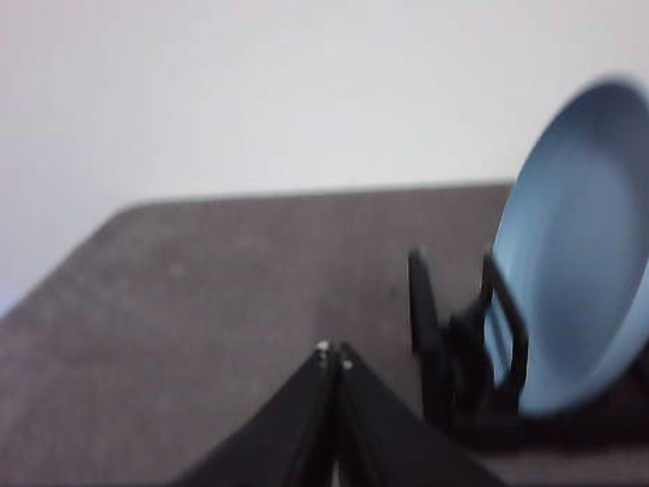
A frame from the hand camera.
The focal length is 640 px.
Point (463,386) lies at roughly 40 cm from the camera.
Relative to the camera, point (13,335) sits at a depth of 54 cm.
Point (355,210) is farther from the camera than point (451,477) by 65 cm.
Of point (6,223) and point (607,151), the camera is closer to point (607,151).
